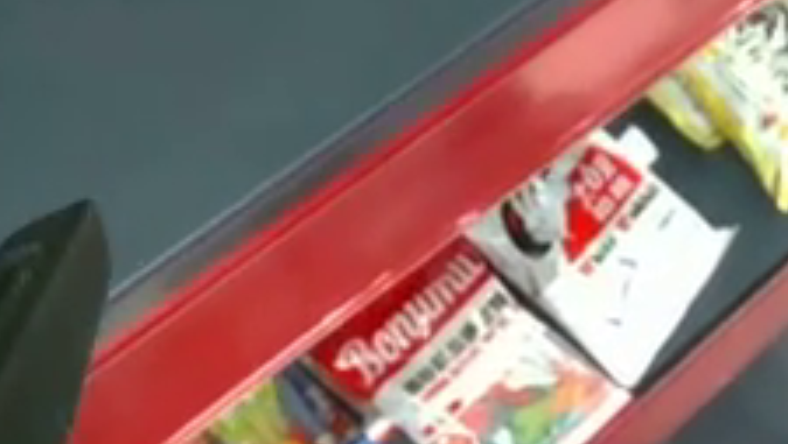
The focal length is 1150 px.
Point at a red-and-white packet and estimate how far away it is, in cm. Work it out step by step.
Location: (446, 354)
Endpoints: (412, 436), (530, 312)
Size in pixels = √((530 - 412)² + (436 - 312)²) = 171 px
Physical size ≈ 11.0 cm
Distance from the camera = focal length × physical size / size in pixels = 1150 × 11.0 / 171 = 74.0 cm
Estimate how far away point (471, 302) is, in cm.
73.3
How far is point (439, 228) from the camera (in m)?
0.356
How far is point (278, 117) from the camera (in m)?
0.343
